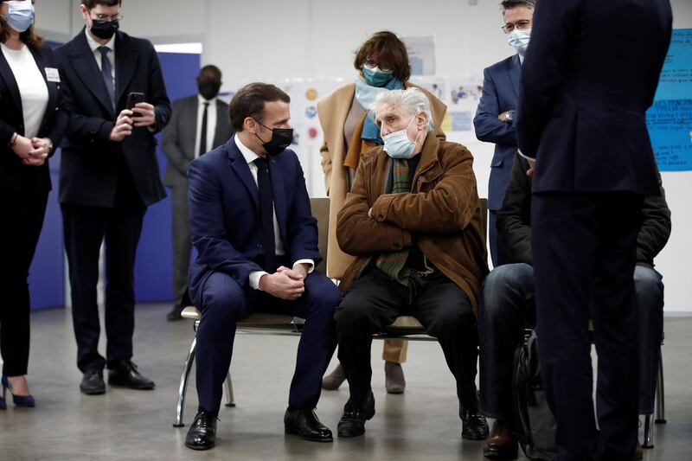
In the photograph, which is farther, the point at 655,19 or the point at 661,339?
the point at 661,339

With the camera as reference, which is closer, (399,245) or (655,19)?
(655,19)

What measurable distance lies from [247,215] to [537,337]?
4.59 ft

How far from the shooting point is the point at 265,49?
8.34m

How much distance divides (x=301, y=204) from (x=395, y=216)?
1.63 feet

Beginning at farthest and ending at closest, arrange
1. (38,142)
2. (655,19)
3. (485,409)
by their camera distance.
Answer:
(38,142) → (485,409) → (655,19)

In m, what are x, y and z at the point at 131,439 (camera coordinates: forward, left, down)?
(3.55, 0.80, 0.78)

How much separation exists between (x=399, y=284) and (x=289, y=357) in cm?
212

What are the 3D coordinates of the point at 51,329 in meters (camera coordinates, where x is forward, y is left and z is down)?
(7.00, 2.17, 0.73)

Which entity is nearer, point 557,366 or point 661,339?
point 557,366

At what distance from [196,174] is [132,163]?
943mm

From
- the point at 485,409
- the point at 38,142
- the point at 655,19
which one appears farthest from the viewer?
the point at 38,142

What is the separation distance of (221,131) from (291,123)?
0.89m

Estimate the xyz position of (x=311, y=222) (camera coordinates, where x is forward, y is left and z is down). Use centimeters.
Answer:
(385, 14, -3)

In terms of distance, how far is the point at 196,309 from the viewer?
3.71 metres

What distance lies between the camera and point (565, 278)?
2621mm

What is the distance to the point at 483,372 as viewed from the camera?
3.27m

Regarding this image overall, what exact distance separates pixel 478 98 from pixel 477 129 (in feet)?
12.2

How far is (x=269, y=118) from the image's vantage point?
3.77m

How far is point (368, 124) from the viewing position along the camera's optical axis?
4285mm

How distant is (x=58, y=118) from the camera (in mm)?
4328

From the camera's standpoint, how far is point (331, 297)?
3588 millimetres

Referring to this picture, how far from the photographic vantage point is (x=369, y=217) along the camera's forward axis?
363 centimetres
